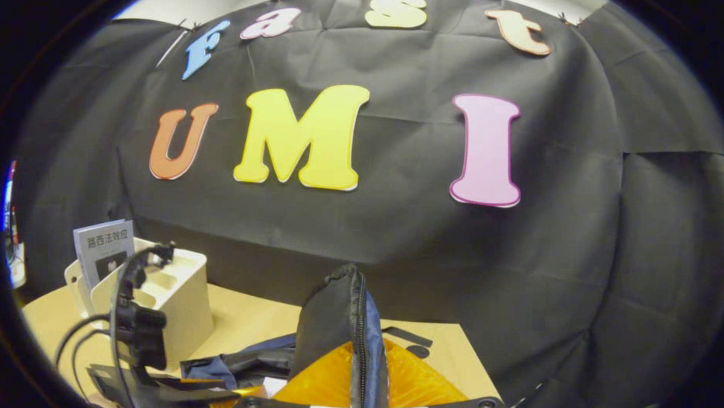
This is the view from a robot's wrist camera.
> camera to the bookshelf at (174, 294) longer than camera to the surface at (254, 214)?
No
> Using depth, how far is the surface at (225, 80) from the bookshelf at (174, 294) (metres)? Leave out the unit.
0.713
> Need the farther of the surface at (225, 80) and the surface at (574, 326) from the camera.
surface at (225, 80)
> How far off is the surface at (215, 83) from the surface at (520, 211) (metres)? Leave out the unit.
0.959
